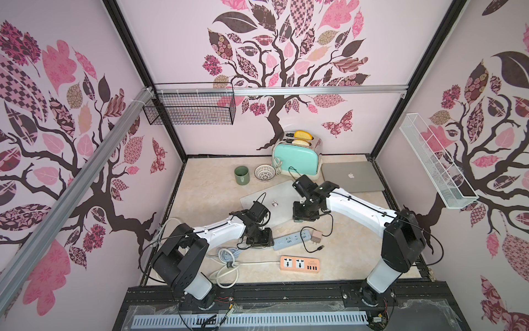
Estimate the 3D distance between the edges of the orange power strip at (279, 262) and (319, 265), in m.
0.162
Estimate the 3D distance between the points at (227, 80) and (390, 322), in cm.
115.8
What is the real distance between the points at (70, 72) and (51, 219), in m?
0.407
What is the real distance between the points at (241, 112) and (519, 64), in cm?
98.1
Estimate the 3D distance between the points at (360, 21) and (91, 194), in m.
1.116
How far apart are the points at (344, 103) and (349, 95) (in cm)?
4.6
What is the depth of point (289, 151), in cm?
102.7
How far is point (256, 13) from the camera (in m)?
0.735
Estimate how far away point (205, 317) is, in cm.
73.8
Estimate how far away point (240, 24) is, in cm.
75.9
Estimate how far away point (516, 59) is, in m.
0.550
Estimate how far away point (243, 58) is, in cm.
85.7
